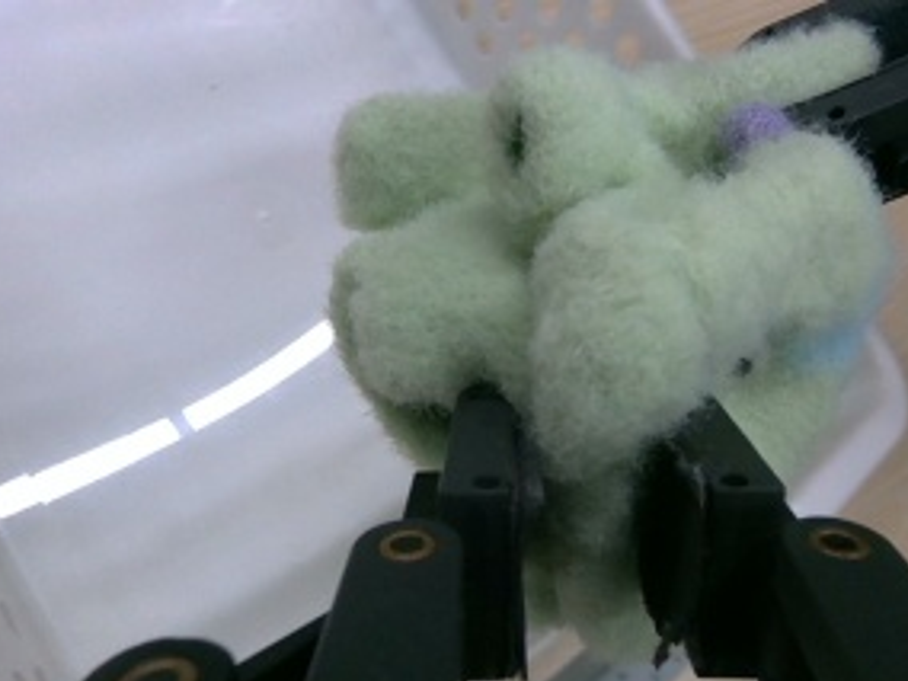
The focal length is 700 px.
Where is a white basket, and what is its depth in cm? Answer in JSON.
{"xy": [94, 231], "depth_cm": 19.0}
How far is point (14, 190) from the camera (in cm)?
18.5
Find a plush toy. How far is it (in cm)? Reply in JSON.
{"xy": [615, 260], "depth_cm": 7.6}
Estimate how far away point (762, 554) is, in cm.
7.1
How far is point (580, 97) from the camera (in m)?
0.08
